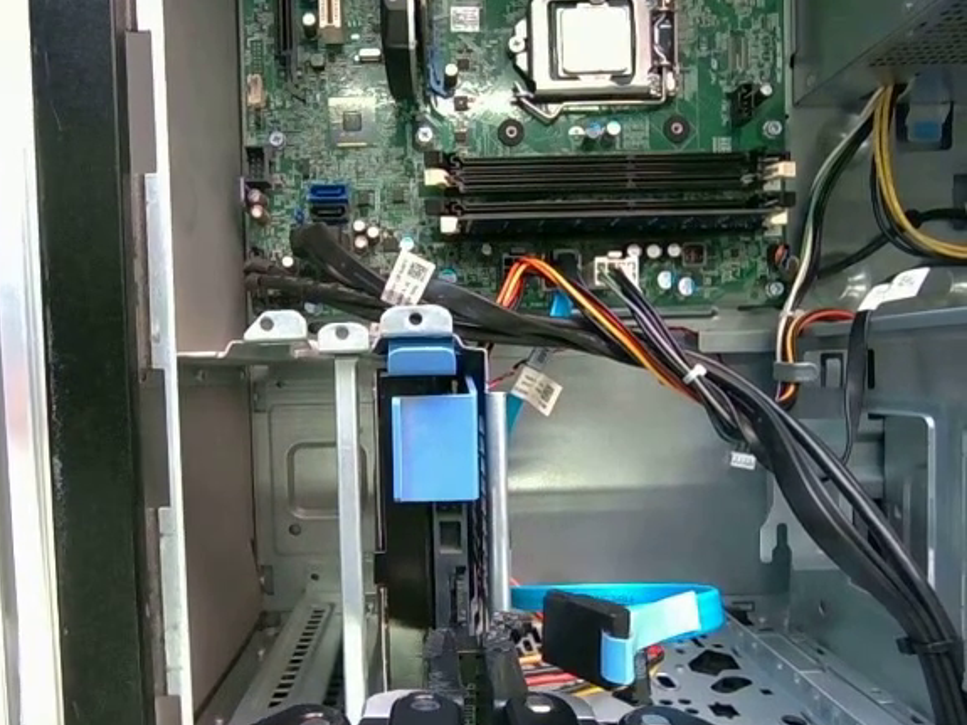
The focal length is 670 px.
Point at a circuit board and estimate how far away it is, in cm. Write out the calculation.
Pixel: (325, 120)
Opposite edges: (258, 148), (782, 148)
Size in the image = 782 − 258 = 524 px
Physical size ≈ 23.7 cm
Distance from the camera = focal length × physical size ÷ size in the image = 670 × 23.7 ÷ 524 = 30.3 cm
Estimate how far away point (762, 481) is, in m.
0.324
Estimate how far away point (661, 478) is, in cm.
32.4
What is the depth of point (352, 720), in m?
0.169
